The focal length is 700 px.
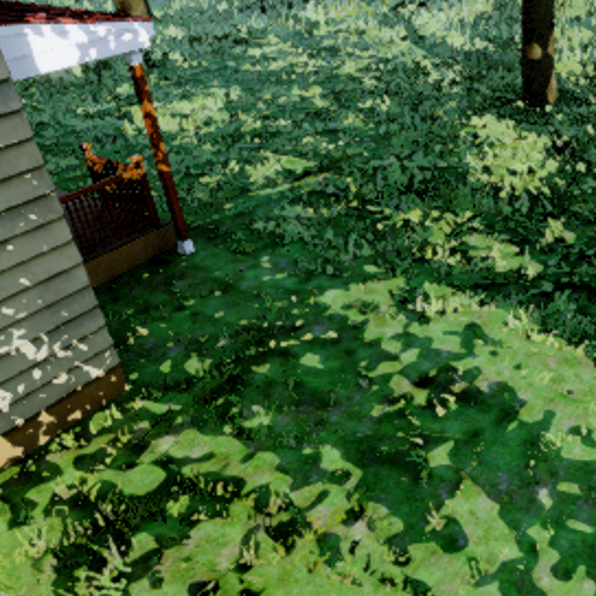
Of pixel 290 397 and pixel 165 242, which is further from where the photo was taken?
pixel 165 242

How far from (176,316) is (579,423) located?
222 inches

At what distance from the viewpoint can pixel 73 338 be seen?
26.7ft

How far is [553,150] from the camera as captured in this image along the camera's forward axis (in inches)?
560

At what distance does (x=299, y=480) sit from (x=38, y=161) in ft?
12.6

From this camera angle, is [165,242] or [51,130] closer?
[165,242]

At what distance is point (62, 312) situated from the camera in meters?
8.00

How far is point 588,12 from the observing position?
24263 millimetres

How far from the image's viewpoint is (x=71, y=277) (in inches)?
315

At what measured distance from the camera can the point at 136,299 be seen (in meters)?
10.8

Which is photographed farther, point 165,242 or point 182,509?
point 165,242

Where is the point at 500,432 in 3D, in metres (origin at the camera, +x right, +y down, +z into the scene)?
(2.15, 1.42, 7.13)

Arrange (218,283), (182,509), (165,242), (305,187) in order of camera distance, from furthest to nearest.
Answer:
(305,187)
(165,242)
(218,283)
(182,509)

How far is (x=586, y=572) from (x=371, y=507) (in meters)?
2.11

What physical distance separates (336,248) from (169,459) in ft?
16.3

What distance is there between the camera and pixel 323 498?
6.72 metres

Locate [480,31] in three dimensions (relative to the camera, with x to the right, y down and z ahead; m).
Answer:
(5.97, -8.37, 23.39)

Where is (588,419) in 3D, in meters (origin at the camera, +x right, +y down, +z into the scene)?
(3.08, 1.27, 6.96)

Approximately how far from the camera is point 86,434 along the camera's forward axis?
322 inches

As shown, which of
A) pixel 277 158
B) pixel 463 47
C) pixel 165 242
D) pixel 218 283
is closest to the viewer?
pixel 218 283

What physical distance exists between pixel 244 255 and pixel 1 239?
463cm

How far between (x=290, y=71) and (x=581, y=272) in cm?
1349

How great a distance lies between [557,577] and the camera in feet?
17.7
